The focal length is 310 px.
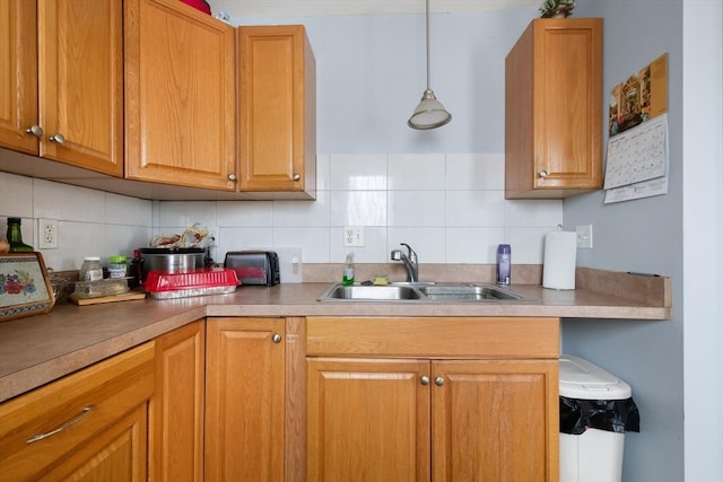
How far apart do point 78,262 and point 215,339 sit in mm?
721

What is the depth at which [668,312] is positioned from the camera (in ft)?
3.36

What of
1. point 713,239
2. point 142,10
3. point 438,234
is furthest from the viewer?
point 438,234

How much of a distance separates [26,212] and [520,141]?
6.69 feet

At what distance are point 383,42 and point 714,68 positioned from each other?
4.45 feet

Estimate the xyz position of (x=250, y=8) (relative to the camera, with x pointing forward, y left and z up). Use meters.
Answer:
(1.71, 0.61, 1.27)

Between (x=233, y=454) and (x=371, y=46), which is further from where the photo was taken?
(x=371, y=46)

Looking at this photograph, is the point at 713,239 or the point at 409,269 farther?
the point at 409,269

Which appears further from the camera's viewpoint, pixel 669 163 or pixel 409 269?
pixel 409 269

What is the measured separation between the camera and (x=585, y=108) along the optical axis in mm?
1366

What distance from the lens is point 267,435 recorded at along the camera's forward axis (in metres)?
1.12

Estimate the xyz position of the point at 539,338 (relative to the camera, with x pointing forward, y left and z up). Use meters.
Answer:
(1.08, -0.62, -0.34)

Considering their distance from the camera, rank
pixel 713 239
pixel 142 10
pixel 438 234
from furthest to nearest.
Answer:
pixel 438 234 > pixel 142 10 > pixel 713 239

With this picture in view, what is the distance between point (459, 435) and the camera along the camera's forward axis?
109 centimetres

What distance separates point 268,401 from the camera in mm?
1116

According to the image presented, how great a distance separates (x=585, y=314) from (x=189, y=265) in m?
1.56

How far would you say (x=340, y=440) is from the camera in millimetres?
1104

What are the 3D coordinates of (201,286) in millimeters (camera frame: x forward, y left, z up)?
(1278, 656, -185)

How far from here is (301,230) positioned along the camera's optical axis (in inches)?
68.7

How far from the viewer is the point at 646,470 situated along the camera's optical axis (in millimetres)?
1114

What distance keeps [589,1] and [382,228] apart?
1458 mm

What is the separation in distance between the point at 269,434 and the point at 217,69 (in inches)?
58.6

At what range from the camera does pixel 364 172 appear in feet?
5.69
